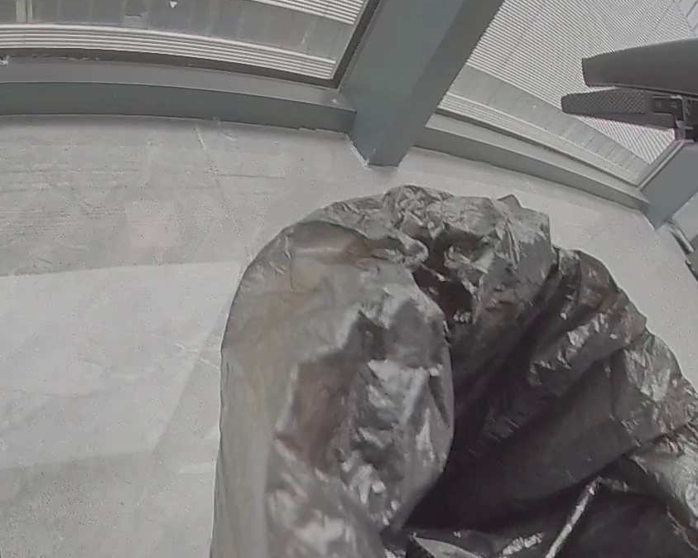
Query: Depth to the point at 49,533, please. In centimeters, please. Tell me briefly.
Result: The depth at the point at 49,533 is 18.4 cm.
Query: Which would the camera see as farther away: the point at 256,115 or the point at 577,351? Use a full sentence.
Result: When the point at 256,115 and the point at 577,351 are compared by camera distance, the farther is the point at 256,115.
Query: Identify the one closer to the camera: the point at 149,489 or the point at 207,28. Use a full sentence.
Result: For the point at 149,489 versus the point at 207,28, closer to the camera is the point at 149,489.
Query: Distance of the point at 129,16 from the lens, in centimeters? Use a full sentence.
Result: The estimated depth of the point at 129,16 from the camera is 45.1 cm.
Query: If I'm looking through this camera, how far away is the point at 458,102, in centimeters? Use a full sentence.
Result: The distance between the lens and the point at 458,102 is 85.6 cm.
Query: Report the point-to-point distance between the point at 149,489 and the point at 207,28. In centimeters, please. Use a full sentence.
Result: As the crow flies, the point at 149,489 to the point at 207,28 is 56.3 cm.
